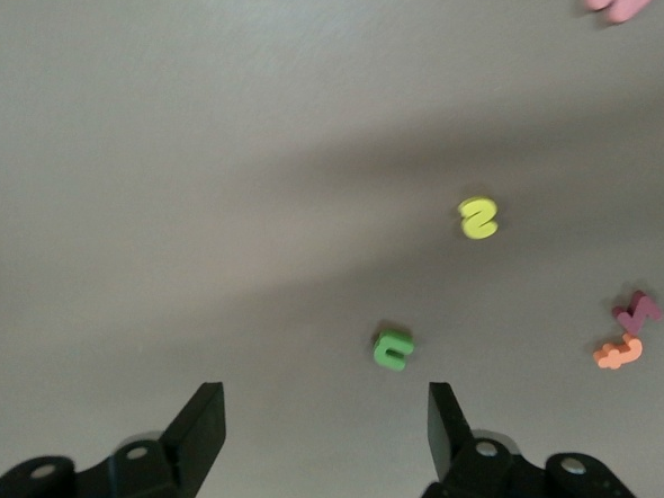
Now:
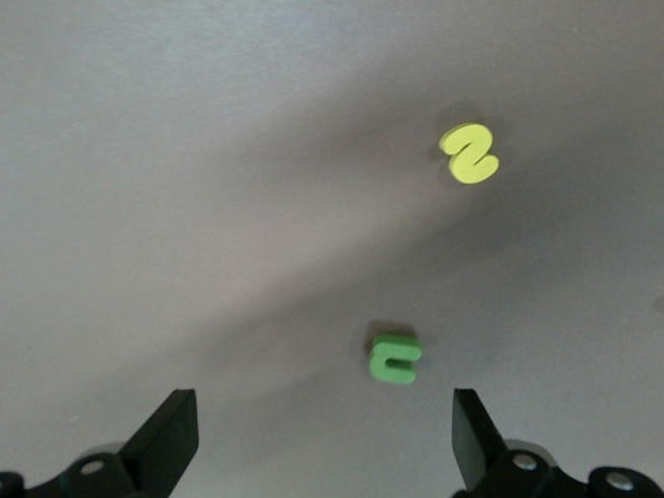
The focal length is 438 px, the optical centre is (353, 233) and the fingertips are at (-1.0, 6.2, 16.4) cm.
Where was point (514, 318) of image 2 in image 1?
[484, 337]
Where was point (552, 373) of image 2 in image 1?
[503, 384]
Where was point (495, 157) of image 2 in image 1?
[495, 223]
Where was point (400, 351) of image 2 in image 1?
[398, 345]
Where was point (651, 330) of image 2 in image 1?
[578, 365]
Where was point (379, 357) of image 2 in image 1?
[382, 347]
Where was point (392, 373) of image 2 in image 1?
[389, 360]
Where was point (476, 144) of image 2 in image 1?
[484, 213]
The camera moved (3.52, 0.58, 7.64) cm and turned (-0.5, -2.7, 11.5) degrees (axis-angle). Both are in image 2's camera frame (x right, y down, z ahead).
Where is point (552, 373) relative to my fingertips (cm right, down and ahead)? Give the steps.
Same point in image 1: (503, 384)
Lens distortion: small
With the camera's turn undone = (503, 384) rotated by (0.5, 2.7, -11.5) degrees = (553, 347)
Shift in y = 347 - 373 = -26 px
Pixels from centre = 347 - 233 = 114 px
Depth = (focal length · move down - pixels from centre · move ahead) / shift = (438 · 0.58 - 114 · 7.64) / (-26) = (254.04 - 870.96) / (-26) = -616.92 / (-26) = 23.7 cm
Right of the camera = (x - centre x) · depth / focal length = (552 - 353) · 23.7 / 438 = 10.8 cm
Down from the camera = (y - centre y) · depth / focal length = (373 - 233) · 23.7 / 438 = 7.6 cm
From the fingertips = (right, down, depth) - fingertips = (10.8, 7.6, 23.7) - (-1.0, 6.2, 16.4) = (11.8, 1.4, 7.3) cm
If I closed now, would that point be between the fingertips? no
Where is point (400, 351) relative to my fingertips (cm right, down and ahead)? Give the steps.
Same point in image 1: (398, 345)
Lens distortion: small
With the camera's turn undone = (398, 345) rotated by (0.5, 2.7, -11.5) degrees = (440, 328)
Shift in x = 440 - 400 = 40 px
Pixels from centre = 440 - 353 = 87 px
Depth = (focal length · move right - pixels from centre · move ahead) / shift = (438 · 3.52 - 87 · 7.64) / 40 = (1541.76 - 664.68) / 40 = 877.08 / 40 = 21.9 cm
Right of the camera = (x - centre x) · depth / focal length = (400 - 353) · 21.9 / 438 = 2.4 cm
Down from the camera = (y - centre y) · depth / focal length = (351 - 233) · 21.9 / 438 = 5.9 cm
From the fingertips = (right, down, depth) - fingertips = (2.4, 5.9, 21.9) - (-1.0, 6.2, 16.4) = (3.4, -0.3, 5.5) cm
If I closed now, would that point be between the fingertips? no
